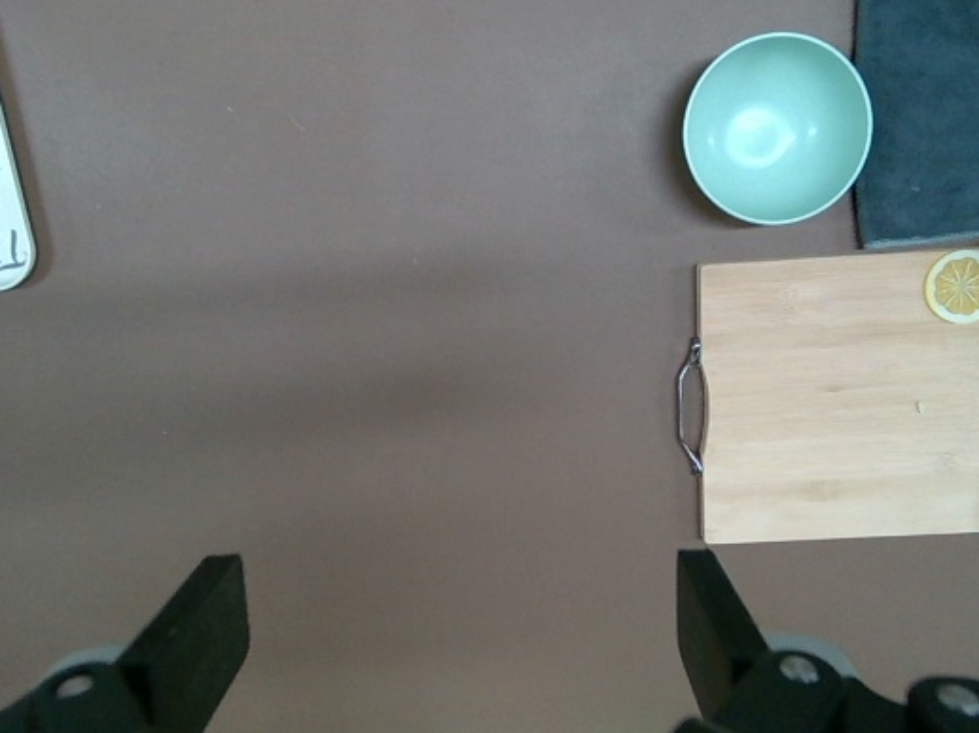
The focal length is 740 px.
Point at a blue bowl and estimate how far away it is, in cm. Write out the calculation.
Pixel: (779, 118)
Edges: (778, 33), (778, 224)
Apparent size = 224 - 33 = 191 px
Actual size ≈ 13.5 cm
Depth = focal length · actual size / apparent size = 740 · 13.5 / 191 = 52.3 cm
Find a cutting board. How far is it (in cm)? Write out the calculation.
Pixel: (854, 425)
Edges: (899, 253), (912, 535)
Apparent size = √((912 - 899)² + (535 - 253)²) = 282 px
Actual size ≈ 23.6 cm
Depth = focal length · actual size / apparent size = 740 · 23.6 / 282 = 61.9 cm
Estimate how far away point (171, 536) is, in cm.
62.9
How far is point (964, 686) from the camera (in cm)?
9.6
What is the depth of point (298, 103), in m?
0.567
